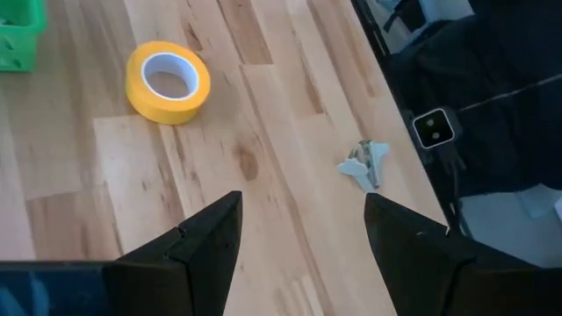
1. Based on the image, should the gripper go left or right to retreat from the pale staple remover @ column 364, row 164?
Left
2. Is the yellow tape roll @ column 168, row 81 farther left than the robot hand?
Yes
3. In the image, to move the pale staple remover @ column 364, row 164 to the yellow tape roll @ column 168, row 81, is the direction down or up?
Up
